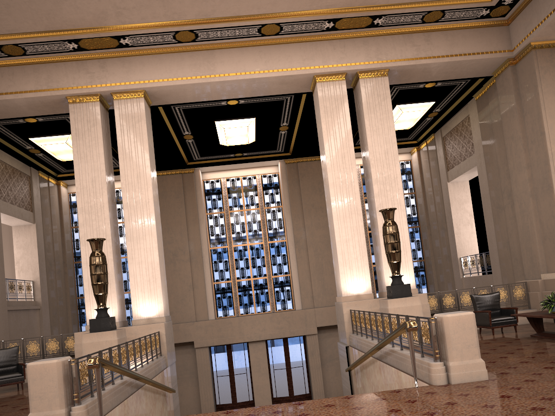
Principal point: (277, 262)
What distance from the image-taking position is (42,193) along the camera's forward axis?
16.2 metres

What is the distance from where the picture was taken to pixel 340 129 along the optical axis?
37.0 feet

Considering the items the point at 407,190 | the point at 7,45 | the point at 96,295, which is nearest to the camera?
the point at 96,295

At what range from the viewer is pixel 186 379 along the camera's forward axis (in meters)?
17.5

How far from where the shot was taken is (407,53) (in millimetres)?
11304

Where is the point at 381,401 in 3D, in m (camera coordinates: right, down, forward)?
(1.12, 1.50, 5.17)

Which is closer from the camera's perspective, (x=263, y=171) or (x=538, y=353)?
(x=538, y=353)

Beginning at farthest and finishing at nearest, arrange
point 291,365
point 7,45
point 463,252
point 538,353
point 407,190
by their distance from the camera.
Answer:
1. point 407,190
2. point 291,365
3. point 463,252
4. point 7,45
5. point 538,353

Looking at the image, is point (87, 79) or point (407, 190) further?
point (407, 190)

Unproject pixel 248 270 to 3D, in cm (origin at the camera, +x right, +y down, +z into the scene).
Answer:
(-111, 30, 1826)

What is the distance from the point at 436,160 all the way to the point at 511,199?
4.97 m

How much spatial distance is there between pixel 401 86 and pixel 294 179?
19.6 feet

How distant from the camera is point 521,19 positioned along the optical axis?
11.0 m

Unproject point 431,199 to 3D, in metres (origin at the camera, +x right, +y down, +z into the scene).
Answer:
(5.68, -2.35, 17.60)

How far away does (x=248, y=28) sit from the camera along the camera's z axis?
10.6 m

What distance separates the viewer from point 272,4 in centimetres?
995

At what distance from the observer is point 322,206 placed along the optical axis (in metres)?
17.9

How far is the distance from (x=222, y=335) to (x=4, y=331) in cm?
686

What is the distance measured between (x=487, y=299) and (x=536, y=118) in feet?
14.7

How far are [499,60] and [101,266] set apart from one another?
10.4 m

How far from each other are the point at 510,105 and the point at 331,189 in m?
4.99

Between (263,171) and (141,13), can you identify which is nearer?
(141,13)

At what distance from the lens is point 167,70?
36.1ft
